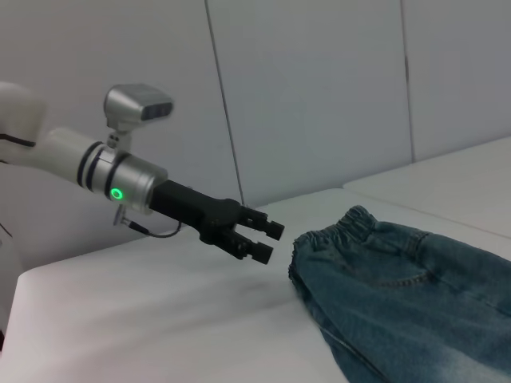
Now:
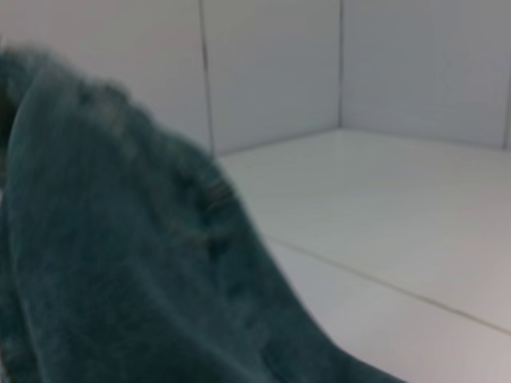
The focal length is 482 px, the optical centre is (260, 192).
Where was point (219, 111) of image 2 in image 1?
[415, 122]
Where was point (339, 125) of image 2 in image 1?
out of view
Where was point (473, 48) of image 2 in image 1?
out of view
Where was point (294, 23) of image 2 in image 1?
[484, 32]
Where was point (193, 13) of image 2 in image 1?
[389, 40]
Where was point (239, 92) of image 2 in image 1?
[432, 103]
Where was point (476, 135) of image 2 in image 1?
out of view
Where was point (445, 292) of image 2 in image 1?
out of view
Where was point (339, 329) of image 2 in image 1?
out of view
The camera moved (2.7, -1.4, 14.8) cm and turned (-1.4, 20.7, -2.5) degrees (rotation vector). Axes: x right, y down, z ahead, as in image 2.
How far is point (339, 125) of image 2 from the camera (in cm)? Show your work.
Match in image 1: out of view, so can't triangulate
Estimated depth: about 113.0 cm
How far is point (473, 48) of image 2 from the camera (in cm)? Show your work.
Match in image 1: out of view, so can't triangulate
Estimated depth: about 92.7 cm
